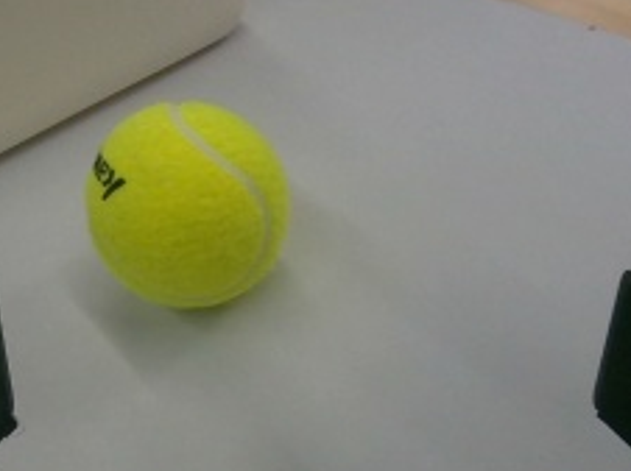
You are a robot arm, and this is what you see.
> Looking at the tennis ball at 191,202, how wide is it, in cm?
About 6.1 centimeters
